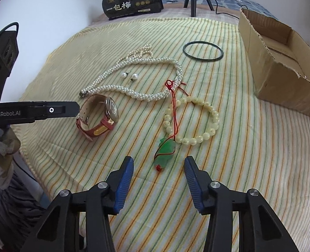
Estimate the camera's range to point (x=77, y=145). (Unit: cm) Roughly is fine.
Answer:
16 cm
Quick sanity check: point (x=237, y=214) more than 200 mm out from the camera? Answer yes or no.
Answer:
No
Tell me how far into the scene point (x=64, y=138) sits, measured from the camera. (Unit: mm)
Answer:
166 mm
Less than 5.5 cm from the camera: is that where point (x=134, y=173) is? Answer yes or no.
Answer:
No
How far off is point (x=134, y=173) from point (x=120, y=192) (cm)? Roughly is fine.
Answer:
5 cm
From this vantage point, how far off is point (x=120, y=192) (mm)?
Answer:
77 mm
